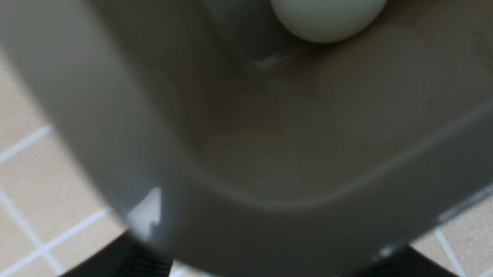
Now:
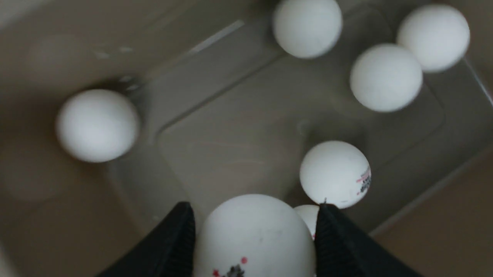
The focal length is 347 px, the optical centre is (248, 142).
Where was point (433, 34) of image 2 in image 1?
out of view
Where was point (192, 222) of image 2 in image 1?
on the gripper
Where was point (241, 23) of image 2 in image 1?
out of view
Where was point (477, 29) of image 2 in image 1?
out of view
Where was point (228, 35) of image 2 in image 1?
out of view
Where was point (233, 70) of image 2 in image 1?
out of view
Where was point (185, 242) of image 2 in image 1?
on the gripper
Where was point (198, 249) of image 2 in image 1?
on the gripper
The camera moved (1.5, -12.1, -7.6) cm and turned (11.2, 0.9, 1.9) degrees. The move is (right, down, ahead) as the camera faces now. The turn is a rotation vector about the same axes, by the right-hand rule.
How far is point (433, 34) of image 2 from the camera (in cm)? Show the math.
Match in image 1: out of view, so can't triangulate
Estimated depth: about 21.4 cm
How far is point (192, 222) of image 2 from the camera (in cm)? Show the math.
Match in image 1: it moves with the camera, so can't triangulate
Estimated depth: about 11.2 cm
